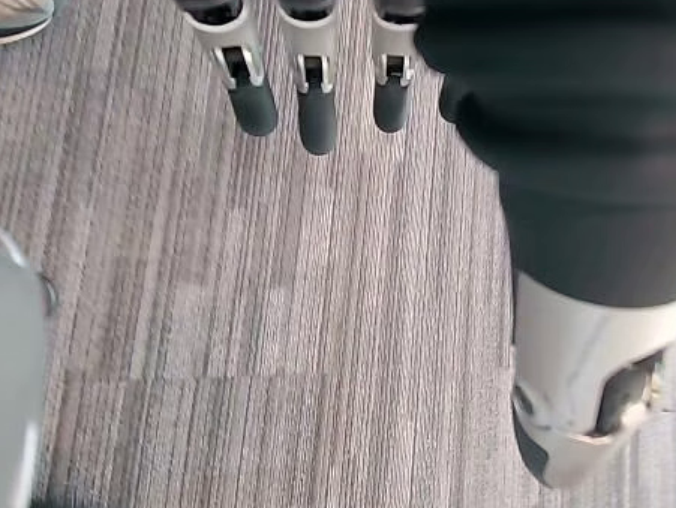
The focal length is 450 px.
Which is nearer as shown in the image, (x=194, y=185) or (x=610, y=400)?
(x=610, y=400)

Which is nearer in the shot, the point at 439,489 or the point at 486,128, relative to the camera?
the point at 486,128

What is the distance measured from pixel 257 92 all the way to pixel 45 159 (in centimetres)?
44.1

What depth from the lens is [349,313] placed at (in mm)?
670

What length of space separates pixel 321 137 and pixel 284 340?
482 mm

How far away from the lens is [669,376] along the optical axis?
96.9 cm

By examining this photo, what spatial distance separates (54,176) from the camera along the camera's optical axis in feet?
1.737

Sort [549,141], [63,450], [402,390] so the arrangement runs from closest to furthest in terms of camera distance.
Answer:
[549,141], [63,450], [402,390]

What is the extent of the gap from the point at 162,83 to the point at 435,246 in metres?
0.451

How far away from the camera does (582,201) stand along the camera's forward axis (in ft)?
0.167

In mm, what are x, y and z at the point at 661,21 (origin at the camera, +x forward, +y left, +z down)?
(39, -30, -22)

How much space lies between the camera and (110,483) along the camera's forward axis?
547 mm

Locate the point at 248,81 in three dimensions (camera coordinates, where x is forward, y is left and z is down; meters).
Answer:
(0.179, 0.035, -0.068)

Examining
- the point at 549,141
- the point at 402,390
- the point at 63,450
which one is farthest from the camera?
the point at 402,390

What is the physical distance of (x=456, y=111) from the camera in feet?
0.191

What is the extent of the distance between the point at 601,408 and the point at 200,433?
0.591 m

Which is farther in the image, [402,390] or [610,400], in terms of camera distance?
[402,390]

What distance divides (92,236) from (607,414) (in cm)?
57.4

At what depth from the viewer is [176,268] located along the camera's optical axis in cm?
57.8

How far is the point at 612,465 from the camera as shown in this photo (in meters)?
0.878

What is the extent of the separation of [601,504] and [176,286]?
0.885 m

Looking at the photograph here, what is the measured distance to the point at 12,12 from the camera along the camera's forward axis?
504mm

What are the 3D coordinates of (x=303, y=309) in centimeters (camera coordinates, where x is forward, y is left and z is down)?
(64.1, 4.7, 7.6)
